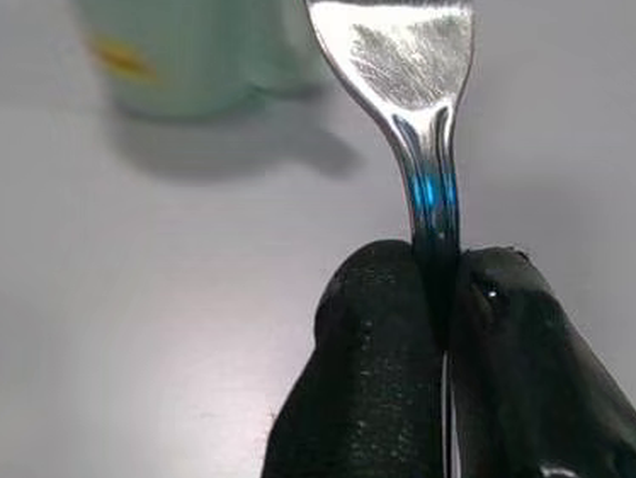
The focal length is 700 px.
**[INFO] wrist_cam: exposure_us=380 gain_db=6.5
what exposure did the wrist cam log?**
The log shows an exposure of 380 us.

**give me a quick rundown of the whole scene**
Two black gripper fingers are pinching a shiny metal utensil, whose wider end runs off the top of the frame. Behind it is a plain light grey surface, with a blurry pale green object with a yellow mark at the upper left.

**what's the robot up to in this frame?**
It looks like the gripper is holding or moving a piece of metal cutlery.

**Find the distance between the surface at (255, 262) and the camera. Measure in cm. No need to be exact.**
It's about 23 cm away.

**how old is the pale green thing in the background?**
Can't tell its age from a photo.

